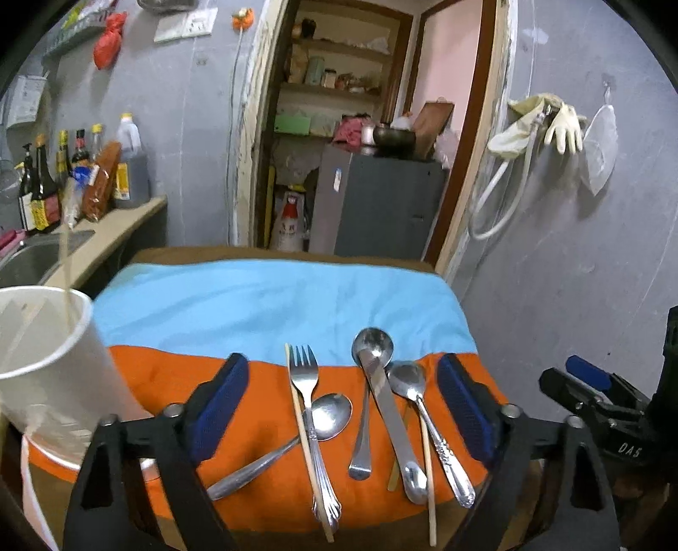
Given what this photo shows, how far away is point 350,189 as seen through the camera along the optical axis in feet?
3.376

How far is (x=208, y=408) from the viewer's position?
0.070 metres

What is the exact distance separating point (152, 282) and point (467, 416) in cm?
33.4

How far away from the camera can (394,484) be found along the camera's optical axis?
152mm

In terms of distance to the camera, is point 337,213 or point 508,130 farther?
point 337,213

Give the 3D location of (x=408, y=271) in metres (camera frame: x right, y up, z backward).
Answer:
(0.103, 0.023, -0.384)

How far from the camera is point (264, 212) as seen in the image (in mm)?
1562

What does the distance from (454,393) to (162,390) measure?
0.720 ft

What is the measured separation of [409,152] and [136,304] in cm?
128.1

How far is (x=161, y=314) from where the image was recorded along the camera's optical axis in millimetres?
229

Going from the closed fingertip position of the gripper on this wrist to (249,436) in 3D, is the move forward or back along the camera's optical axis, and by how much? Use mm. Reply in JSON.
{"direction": "forward", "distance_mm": 36}

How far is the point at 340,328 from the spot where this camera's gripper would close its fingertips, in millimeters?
152

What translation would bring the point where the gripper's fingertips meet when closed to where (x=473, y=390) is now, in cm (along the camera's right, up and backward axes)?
(4.9, -0.4, 4.9)

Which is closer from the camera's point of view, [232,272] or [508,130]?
[232,272]

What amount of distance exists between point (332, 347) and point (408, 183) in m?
1.018

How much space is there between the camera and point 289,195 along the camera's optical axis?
1.647 metres

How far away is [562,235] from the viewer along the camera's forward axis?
1.726 ft

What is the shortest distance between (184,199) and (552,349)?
44.14 inches

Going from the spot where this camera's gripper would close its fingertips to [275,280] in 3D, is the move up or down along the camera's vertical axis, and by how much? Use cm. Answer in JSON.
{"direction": "up", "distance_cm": 4.1}

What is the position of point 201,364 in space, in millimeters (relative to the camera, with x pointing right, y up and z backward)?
(-127, -71, -206)

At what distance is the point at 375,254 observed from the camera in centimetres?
125.7

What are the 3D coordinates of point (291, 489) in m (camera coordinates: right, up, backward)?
(-0.034, -0.141, -0.138)

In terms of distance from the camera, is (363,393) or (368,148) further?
(368,148)

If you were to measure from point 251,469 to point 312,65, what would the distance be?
2.091 meters

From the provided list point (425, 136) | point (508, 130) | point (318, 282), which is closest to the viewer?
point (318, 282)

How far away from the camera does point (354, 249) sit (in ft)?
3.966

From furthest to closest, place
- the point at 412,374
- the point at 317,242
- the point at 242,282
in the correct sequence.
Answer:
1. the point at 317,242
2. the point at 242,282
3. the point at 412,374
